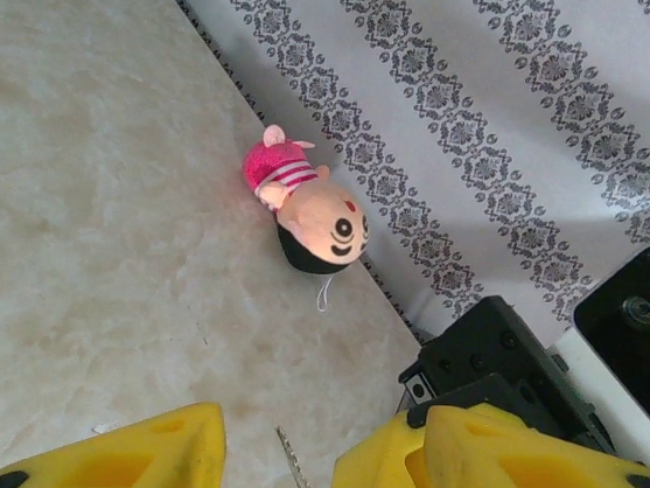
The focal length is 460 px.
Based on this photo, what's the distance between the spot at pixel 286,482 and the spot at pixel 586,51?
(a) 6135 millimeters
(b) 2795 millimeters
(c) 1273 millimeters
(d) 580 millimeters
d
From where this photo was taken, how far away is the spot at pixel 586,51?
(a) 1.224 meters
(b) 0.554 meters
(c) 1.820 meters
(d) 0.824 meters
b
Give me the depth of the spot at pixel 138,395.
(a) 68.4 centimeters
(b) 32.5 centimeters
b
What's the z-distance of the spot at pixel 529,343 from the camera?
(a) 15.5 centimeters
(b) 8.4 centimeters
a
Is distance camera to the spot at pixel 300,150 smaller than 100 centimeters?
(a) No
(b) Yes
b
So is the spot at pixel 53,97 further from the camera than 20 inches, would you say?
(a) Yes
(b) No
b
